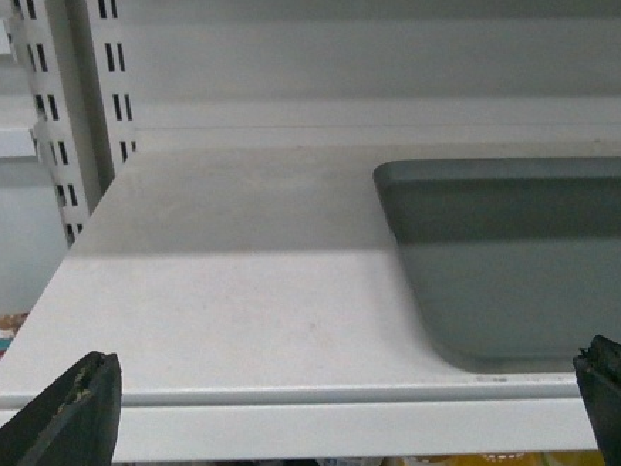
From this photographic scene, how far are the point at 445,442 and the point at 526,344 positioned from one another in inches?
2.84

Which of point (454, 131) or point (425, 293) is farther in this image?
point (454, 131)

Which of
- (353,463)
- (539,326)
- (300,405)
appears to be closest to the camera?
(300,405)

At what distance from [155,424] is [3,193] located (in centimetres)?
42.1

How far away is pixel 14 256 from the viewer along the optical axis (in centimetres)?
63.2

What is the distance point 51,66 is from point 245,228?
0.890 feet

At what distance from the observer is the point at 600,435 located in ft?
0.314

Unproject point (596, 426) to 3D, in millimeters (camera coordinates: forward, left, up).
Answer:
(98, -48, -33)

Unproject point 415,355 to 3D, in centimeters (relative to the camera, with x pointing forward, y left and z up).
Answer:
(31.4, -5.7, -6.7)

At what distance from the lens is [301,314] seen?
1.137 feet

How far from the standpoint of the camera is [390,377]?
0.979 ft

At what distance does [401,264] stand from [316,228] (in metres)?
0.082

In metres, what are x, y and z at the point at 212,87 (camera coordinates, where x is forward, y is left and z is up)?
(0.563, 0.098, 0.145)

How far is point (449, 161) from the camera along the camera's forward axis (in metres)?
0.512

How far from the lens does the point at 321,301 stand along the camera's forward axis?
35.7cm

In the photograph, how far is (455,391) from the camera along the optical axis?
11.52 inches

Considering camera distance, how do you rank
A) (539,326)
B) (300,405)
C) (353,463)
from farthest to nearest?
1. (353,463)
2. (539,326)
3. (300,405)

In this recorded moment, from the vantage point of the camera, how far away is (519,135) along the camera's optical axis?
0.602m

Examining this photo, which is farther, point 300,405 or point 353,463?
point 353,463

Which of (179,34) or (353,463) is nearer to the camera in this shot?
(353,463)

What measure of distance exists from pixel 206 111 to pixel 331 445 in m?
0.385

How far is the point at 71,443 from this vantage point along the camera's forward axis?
81 millimetres

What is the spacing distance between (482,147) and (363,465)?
0.333m
